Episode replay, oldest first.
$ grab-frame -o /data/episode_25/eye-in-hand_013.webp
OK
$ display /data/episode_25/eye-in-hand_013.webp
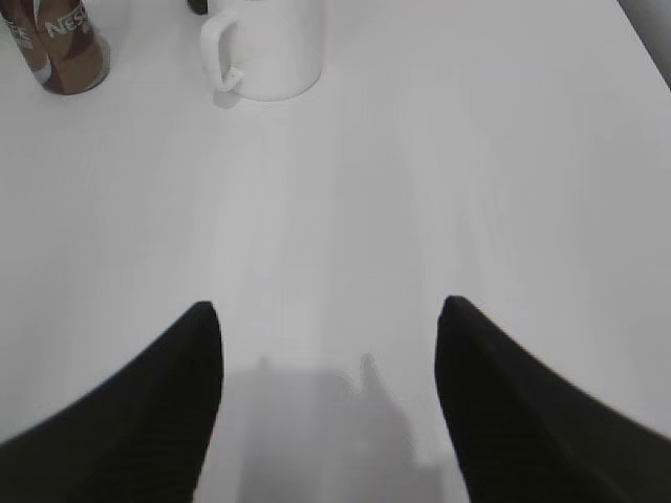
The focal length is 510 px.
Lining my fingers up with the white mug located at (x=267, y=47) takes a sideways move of 4.0cm left.
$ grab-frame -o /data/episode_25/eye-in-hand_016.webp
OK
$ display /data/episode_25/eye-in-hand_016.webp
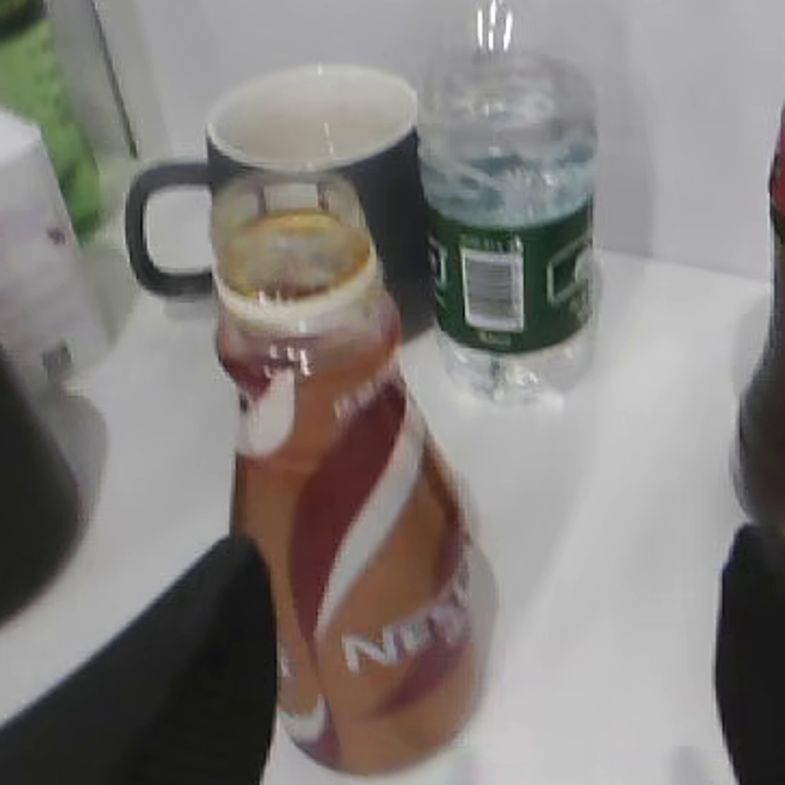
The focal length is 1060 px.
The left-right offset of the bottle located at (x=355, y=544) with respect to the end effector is 2.7cm left.
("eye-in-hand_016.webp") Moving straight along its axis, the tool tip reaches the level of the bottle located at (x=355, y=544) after 7.6cm.
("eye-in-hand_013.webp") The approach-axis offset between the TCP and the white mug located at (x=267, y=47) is 28.4cm.
